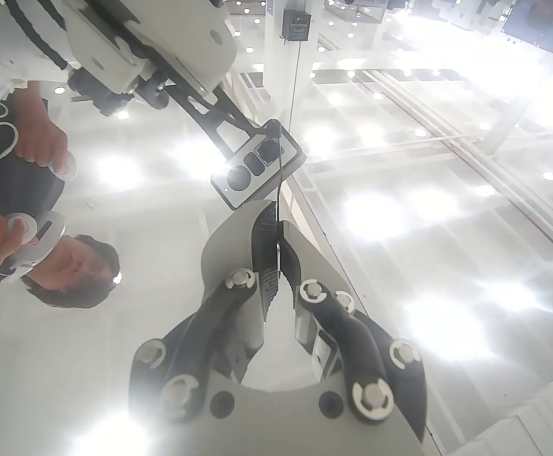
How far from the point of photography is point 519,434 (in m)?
2.94

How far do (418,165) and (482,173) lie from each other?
1.29 meters

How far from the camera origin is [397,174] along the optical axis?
5.28m

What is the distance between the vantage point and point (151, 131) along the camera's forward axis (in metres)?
5.52

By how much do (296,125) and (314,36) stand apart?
2.09 meters

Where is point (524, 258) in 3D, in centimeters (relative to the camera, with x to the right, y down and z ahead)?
(418.2, 52.6, 406.8)

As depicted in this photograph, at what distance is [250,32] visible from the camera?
6.74 meters

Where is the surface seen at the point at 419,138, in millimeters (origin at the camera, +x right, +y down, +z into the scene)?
(3400, -2128, 5985)

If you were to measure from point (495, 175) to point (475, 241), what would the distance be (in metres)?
1.83

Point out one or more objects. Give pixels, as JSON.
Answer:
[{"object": "zip tie", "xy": [280, 200]}]

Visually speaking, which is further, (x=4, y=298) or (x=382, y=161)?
(x=382, y=161)

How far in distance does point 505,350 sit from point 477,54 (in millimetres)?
6159

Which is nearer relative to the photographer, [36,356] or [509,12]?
[36,356]

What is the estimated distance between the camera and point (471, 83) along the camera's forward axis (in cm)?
600.9

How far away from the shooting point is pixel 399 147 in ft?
18.61

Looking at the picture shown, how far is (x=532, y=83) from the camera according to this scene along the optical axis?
4.46m

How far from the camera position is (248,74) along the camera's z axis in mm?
7342

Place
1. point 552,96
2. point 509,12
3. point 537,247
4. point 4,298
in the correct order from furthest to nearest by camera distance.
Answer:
1. point 552,96
2. point 537,247
3. point 509,12
4. point 4,298
